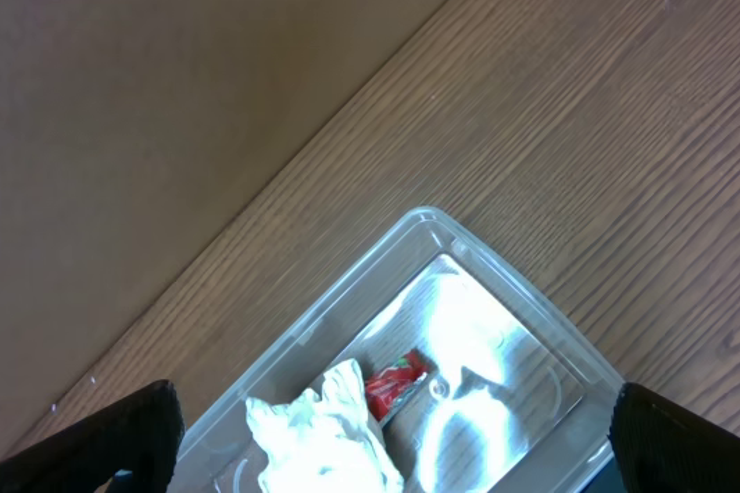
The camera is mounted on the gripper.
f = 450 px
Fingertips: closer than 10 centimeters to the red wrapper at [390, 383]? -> Nope.
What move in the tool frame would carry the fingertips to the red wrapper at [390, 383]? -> 0.4 centimeters left, 16.6 centimeters down and 19.1 centimeters forward.
